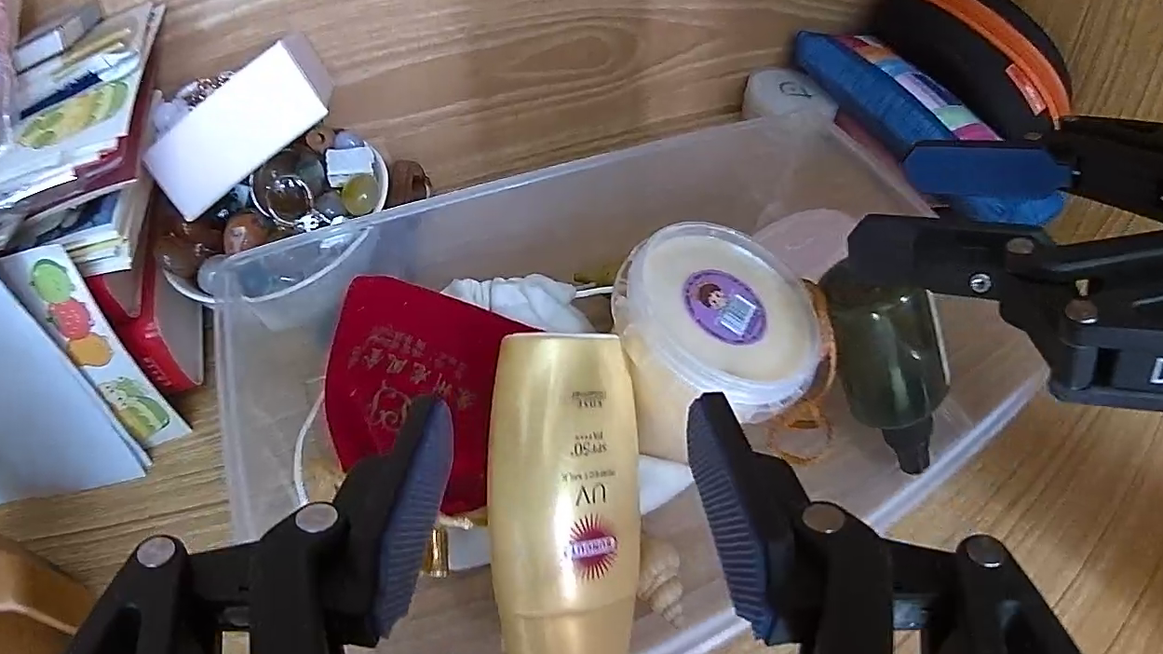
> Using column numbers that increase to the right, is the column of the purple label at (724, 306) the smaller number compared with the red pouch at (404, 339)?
no
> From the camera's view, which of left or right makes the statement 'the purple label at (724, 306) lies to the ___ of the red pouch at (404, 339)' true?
right
